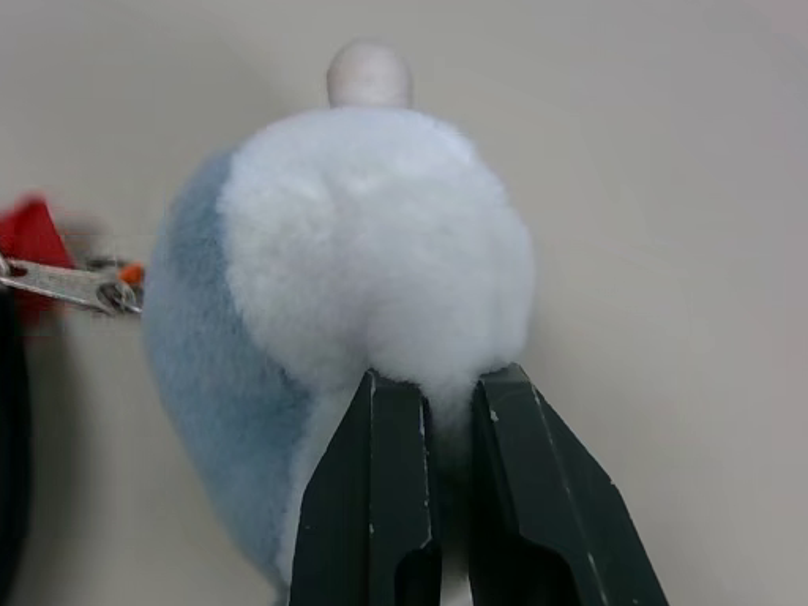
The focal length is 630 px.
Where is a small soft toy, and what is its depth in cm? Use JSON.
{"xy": [347, 243], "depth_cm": 8.6}
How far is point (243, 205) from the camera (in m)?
0.092
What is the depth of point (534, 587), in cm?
6.3
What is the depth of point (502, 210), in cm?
9.2
